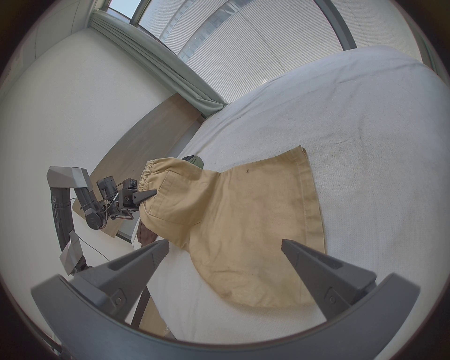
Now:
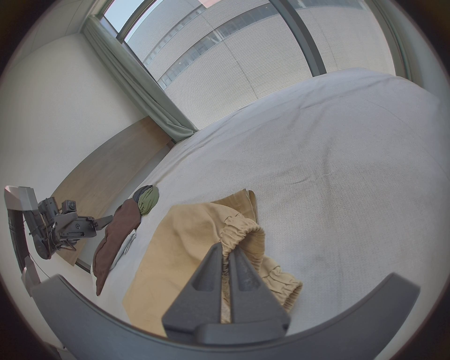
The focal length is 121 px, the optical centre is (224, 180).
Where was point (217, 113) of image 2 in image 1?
[247, 86]
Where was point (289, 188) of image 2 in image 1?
[333, 146]
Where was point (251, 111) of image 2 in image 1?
[285, 83]
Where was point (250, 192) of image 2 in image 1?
[303, 149]
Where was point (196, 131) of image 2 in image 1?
[226, 104]
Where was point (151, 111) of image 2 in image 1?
[179, 88]
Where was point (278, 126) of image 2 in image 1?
[317, 98]
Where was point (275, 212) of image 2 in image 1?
[324, 163]
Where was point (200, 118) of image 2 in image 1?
[230, 92]
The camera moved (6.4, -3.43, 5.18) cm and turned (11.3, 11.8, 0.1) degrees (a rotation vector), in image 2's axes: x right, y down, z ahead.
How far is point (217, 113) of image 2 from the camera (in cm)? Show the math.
In image 1: (247, 86)
Lens distortion: too large to triangulate
Depth ~ 113.4 cm
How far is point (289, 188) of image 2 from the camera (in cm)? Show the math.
In image 1: (333, 146)
Lens distortion: too large to triangulate
Depth ~ 16.1 cm
